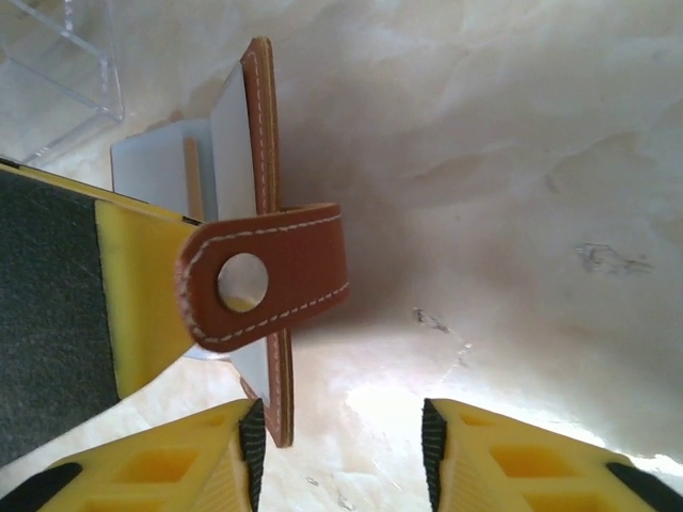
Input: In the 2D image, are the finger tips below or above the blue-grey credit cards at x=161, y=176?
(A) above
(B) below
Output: B
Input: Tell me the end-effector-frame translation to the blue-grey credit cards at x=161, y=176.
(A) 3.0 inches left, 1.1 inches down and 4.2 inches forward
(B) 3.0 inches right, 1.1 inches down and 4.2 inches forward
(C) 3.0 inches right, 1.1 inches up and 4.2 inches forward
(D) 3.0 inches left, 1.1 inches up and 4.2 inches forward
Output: D
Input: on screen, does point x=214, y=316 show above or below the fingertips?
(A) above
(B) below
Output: A
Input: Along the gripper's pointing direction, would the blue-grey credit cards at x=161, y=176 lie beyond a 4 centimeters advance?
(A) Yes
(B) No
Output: A
